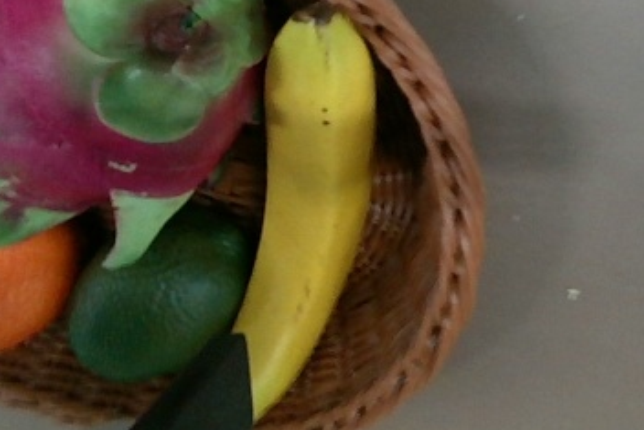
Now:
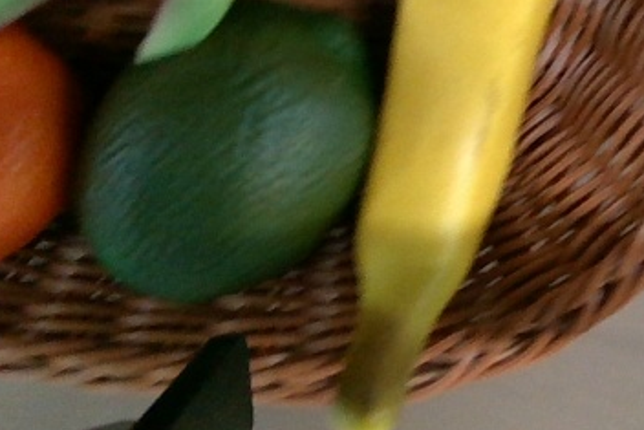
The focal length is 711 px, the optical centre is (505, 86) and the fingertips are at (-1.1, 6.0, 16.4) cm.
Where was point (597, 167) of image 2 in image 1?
[378, 331]
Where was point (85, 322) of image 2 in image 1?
[63, 382]
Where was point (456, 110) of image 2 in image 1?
[286, 294]
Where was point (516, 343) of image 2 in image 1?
out of view
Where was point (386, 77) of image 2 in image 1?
[252, 267]
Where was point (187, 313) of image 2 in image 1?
[123, 386]
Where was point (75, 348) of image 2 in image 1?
[55, 397]
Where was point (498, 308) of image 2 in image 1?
[298, 412]
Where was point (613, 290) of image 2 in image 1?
[364, 412]
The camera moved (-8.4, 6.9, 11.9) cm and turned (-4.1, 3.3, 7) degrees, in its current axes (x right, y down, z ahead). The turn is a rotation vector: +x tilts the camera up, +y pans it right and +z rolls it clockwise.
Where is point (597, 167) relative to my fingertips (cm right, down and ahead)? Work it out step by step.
In image 1: (378, 331)
Lens distortion: small
With the camera's turn undone = (378, 331) rotated by (4.1, -3.3, -7) degrees = (366, 294)
Shift in x = 366 - 597 = -231 px
Pixels from centre = 366 - 505 = -139 px
Depth = (focal length * move right - pixels from centre * move ahead) / shift = (711 * (-8.4) - (-139) * 11.9) / (-231) = (-5972.4 - (-1654.1)) / (-231) = -4318.3 / (-231) = 18.7 cm
Right of the camera = (x - centre x) * depth / focal length = (597 - 505) * 18.7 / 711 = 2.4 cm
Down from the camera = (y - centre y) * depth / focal length = (167 - 86) * 18.7 / 711 = 2.1 cm
From the fingertips = (right, down, depth) - fingertips = (2.4, 2.1, 18.7) - (-1.1, 6.0, 16.4) = (3.5, -3.9, 2.3) cm
Between the fingers? no
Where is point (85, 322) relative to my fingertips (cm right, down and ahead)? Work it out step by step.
In image 1: (63, 382)
Lens distortion: too large to triangulate
Depth by eye ≈ 19.0 cm
Right of the camera ≈ -11.4 cm
Down from the camera ≈ 6.4 cm
From the fingertips = (right, down, depth) - fingertips = (-11.4, 6.4, 19.0) - (-1.1, 6.0, 16.4) = (-10.3, 0.4, 2.6) cm
Between the fingers? no
